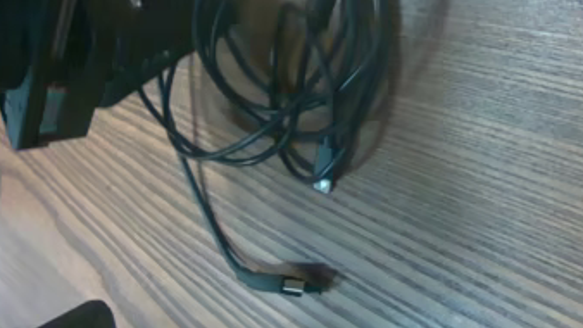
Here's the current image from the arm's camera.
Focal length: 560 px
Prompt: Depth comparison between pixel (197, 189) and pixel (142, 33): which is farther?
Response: pixel (197, 189)

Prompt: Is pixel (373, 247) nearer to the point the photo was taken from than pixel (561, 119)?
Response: nope

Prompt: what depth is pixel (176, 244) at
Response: 330 millimeters

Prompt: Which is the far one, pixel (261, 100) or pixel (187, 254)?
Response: pixel (187, 254)

